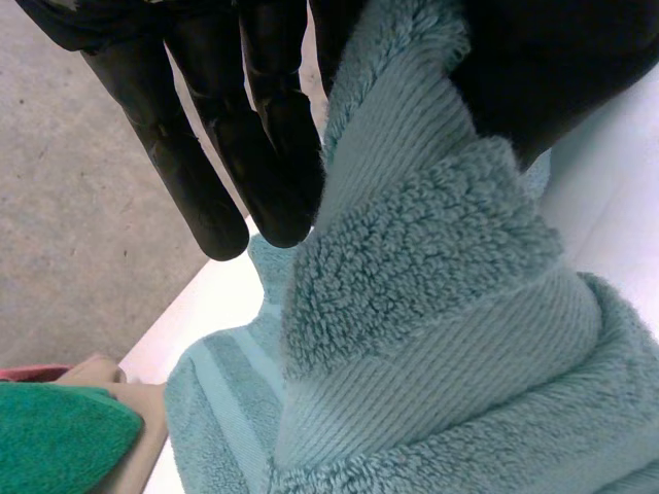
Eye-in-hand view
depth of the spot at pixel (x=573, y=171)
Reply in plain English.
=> The spot at pixel (x=573, y=171) appears at a camera distance of 23 cm.
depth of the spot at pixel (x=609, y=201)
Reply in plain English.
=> The spot at pixel (x=609, y=201) appears at a camera distance of 20 cm.
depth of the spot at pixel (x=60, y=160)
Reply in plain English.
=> The spot at pixel (x=60, y=160) appears at a camera distance of 54 cm.
